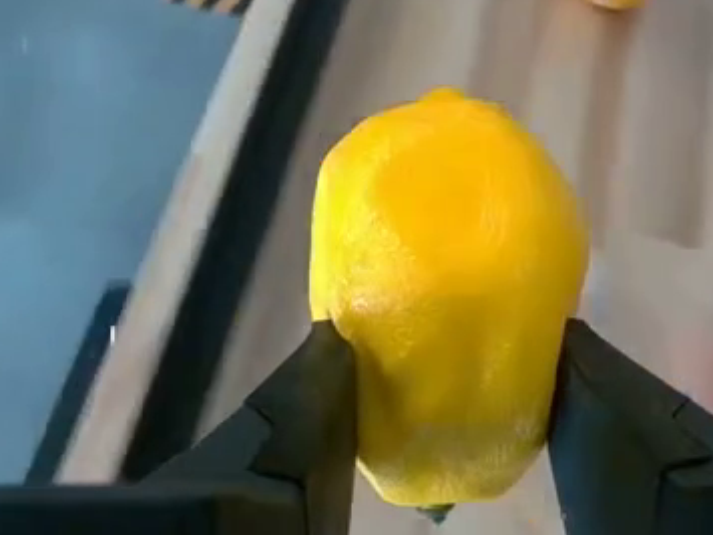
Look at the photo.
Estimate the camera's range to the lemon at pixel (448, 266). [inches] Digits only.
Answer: 3
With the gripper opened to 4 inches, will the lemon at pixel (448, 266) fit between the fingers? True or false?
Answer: True
